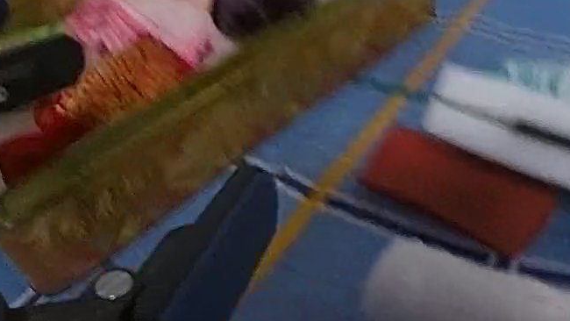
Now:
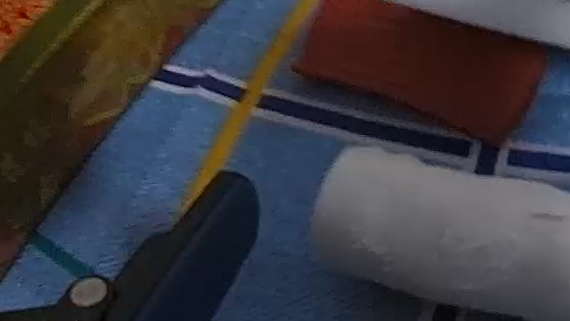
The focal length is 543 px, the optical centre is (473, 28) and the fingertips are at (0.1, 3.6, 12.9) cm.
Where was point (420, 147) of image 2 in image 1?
[451, 250]
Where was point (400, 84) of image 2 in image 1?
[442, 203]
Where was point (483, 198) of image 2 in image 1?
[492, 282]
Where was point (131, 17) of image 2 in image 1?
[229, 113]
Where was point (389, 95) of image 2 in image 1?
[432, 210]
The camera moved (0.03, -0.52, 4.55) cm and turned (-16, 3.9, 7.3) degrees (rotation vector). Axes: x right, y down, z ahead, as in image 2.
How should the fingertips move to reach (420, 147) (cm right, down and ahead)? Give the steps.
Same point in image 1: (451, 250)
Lens distortion: too large to triangulate
Estimated depth ≈ 14.2 cm
Right of the camera = (x − centre x) × depth / focal length = (420 − 473) × 14.2 / 543 = -1.4 cm
Down from the camera = (y − centre y) × depth / focal length = (147 − 28) × 14.2 / 543 = 3.1 cm
From the fingertips = (right, down, depth) − fingertips = (-1.4, 3.1, 14.2) − (0.1, 3.6, 12.9) = (-1.5, -0.5, 1.3) cm
If I closed now, would that point be between the fingertips? maybe
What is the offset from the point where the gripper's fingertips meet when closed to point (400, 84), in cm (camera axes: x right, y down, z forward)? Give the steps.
Same point in image 1: (442, 203)
Lens distortion: too large to triangulate
Estimated depth ≈ 15.2 cm
Right of the camera = (x − centre x) × depth / focal length = (400 − 473) × 15.2 / 543 = -2.0 cm
Down from the camera = (y − centre y) × depth / focal length = (84 − 28) × 15.2 / 543 = 1.6 cm
From the fingertips = (right, down, depth) − fingertips = (-2.0, 1.6, 15.2) − (0.1, 3.6, 12.9) = (-2.1, -2.0, 2.3) cm
If I closed now, would that point be between the fingertips? no
